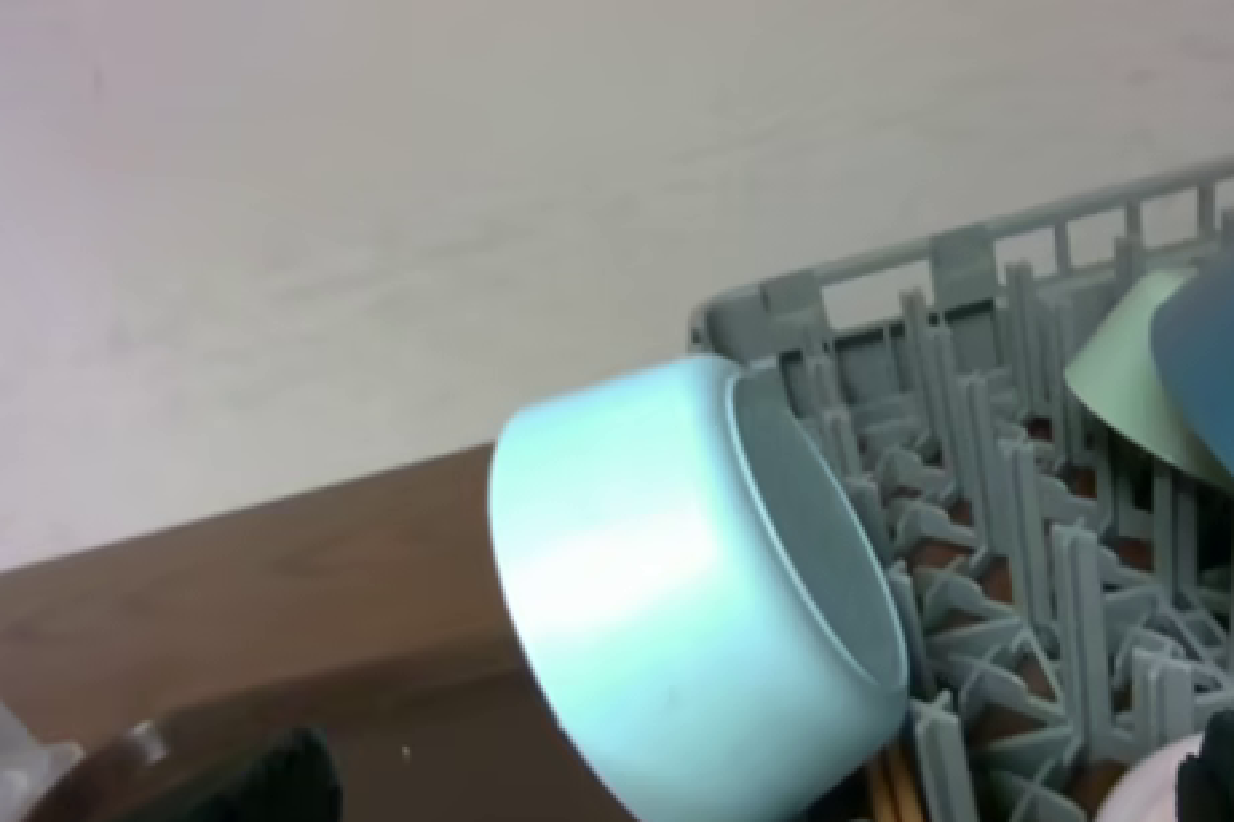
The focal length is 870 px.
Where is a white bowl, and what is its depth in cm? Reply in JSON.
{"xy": [678, 617], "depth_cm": 16.0}
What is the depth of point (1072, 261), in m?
0.48
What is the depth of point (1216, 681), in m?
0.28
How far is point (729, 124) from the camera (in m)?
0.54
